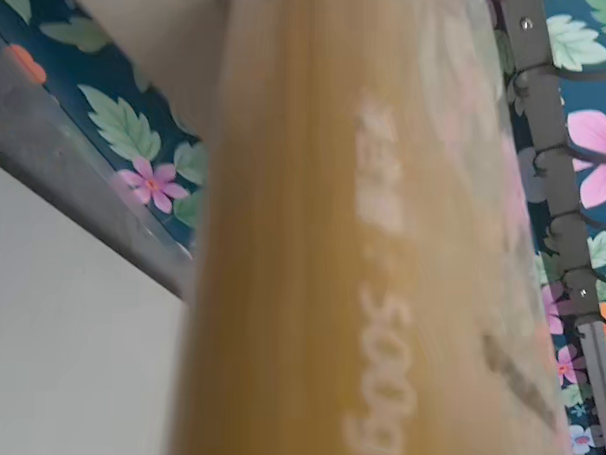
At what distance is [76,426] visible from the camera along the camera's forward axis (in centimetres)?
40.0

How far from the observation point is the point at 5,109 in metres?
0.522

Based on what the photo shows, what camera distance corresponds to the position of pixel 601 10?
0.443 metres

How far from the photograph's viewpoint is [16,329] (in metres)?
0.387

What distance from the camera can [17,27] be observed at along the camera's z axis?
556 mm

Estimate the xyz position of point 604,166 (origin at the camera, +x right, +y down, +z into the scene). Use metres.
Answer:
(0.291, -0.057, 0.524)

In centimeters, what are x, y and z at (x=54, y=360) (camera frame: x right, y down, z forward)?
(-14.9, 8.0, 40.3)

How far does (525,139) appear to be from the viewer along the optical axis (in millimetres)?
508

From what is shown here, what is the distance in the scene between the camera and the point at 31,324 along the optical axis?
0.398 meters

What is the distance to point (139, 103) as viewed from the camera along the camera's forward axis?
1.912 ft

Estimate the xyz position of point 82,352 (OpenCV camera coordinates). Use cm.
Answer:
(-13.9, 8.0, 42.2)

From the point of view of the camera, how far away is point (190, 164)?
61.8 cm
